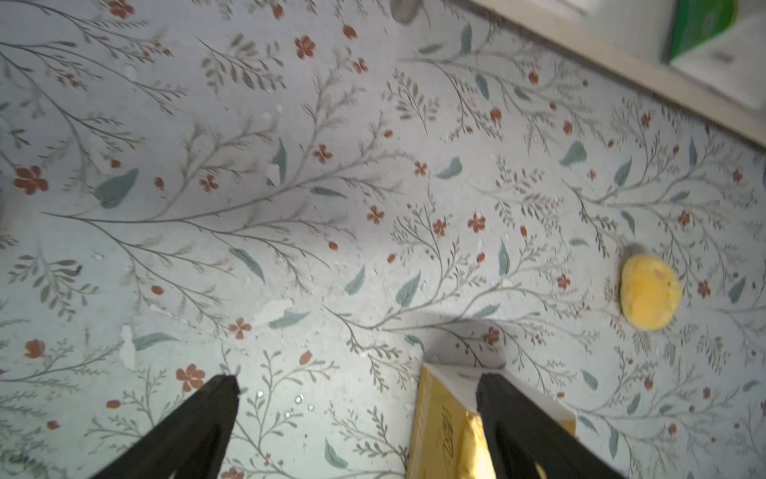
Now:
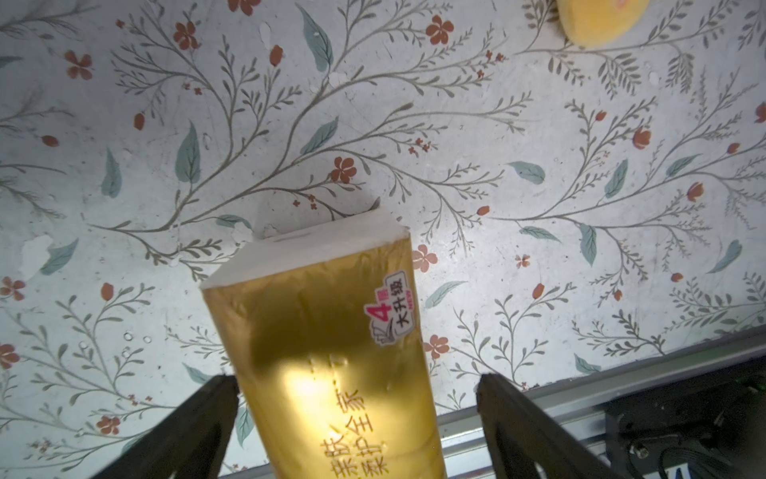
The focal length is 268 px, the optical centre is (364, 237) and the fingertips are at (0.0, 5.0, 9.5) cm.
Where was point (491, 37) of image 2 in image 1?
[586, 295]
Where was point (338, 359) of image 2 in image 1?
out of view
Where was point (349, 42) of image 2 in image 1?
[519, 267]
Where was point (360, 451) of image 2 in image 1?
out of view
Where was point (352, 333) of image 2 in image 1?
out of view
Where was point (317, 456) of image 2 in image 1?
out of view
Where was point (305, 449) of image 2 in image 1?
out of view
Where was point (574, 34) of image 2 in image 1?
[629, 316]
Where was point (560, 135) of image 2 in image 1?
[609, 364]
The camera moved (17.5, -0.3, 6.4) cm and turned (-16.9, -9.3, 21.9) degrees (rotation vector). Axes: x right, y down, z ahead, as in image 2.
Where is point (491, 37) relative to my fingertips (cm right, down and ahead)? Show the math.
In image 1: (586, 295)
Lens distortion: small
Corrected for the turn = (586, 295) rotated by (16.9, 9.3, -21.9) degrees = (670, 105)
Parallax in x = 670 - 491 = 179 px
Pixels from centre = 670 - 364 = 306 px
Depth = (focal length * move right - pixels from centre * move ahead) / parallax = (268 * 17.5 - 306 * 6.4) / 179 = (4690 - 1958.4) / 179 = 2731.6 / 179 = 15.3 cm
Right of the camera: about 7.3 cm
Down from the camera: about -10.7 cm
From the fingertips = (right, down, depth) - fingertips = (7.3, -10.7, 15.3) - (0.0, 5.0, 9.5) = (7.3, -15.7, 5.8) cm
Would the fingertips close on that exact spot? no
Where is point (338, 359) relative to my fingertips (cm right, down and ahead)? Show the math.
In image 1: out of view, so can't triangulate
Estimated depth: about 10.1 cm
Right of the camera: about -1.0 cm
Down from the camera: about 4.3 cm
From the fingertips = (right, down, depth) - fingertips = (-1.0, 4.3, 10.1) - (0.0, 5.0, 9.5) = (-1.0, -0.7, 0.6) cm
Would the fingertips close on that exact spot? maybe
